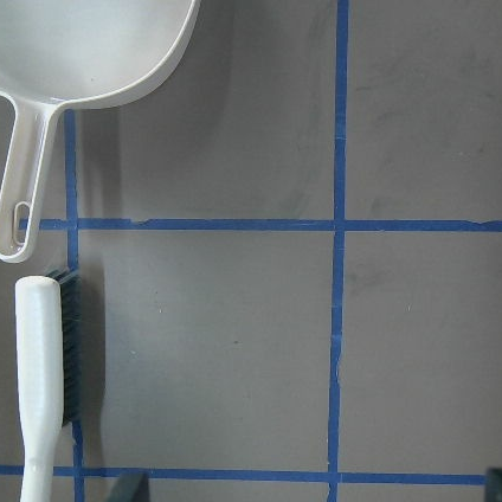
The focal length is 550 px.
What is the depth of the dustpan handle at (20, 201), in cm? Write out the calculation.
Actual size ≈ 13.1 cm
Endpoints: (10, 262), (37, 103)
Size in pixels = √((37 − 10)² + (262 − 103)²) = 161 px
Depth = focal length × actual size / size in pixels = 550 × 13.1 / 161 = 44.8 cm
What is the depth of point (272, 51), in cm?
48.1
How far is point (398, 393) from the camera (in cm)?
51.1
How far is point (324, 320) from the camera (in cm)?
50.6
